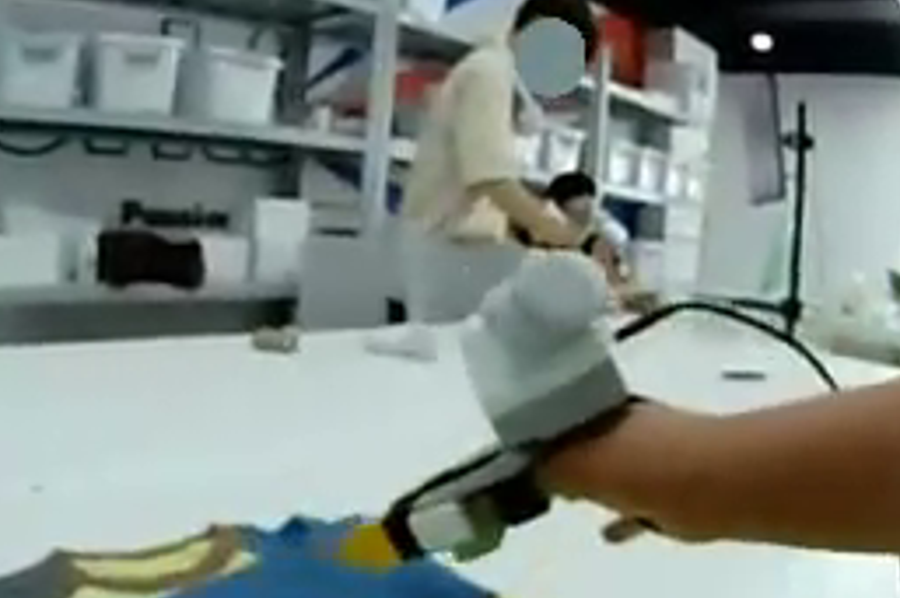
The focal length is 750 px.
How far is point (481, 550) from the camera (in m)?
0.374
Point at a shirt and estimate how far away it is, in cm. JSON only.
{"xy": [471, 145], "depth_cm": 182.2}
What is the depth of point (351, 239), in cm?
266.3
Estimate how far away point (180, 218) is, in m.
3.034
